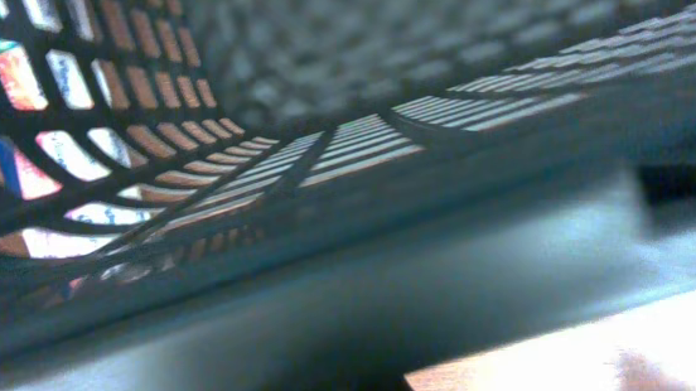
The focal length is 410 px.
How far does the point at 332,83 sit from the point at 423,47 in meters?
0.067

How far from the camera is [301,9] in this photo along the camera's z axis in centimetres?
28.2

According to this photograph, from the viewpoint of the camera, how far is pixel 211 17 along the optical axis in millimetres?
288

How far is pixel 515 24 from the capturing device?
27.5 centimetres

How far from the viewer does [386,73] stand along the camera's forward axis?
284mm

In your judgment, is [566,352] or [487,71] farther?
[566,352]

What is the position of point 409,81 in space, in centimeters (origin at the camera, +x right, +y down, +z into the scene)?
(4.2, -8.0, 28.5)

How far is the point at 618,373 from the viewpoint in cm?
32.9

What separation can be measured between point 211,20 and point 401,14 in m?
0.135

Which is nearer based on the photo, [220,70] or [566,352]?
[220,70]

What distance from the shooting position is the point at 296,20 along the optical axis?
283 mm

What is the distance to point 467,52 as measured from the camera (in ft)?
0.916

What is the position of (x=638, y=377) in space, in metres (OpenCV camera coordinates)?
(0.229, 0.144, 0.328)

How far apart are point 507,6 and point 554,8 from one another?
3.1 cm

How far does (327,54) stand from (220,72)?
0.081 metres

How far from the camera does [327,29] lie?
0.927 feet

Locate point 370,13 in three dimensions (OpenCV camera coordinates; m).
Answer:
(0.015, -0.126, 0.279)

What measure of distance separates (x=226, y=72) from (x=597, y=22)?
0.847 feet

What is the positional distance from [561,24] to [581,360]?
0.837 ft

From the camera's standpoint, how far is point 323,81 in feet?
0.946
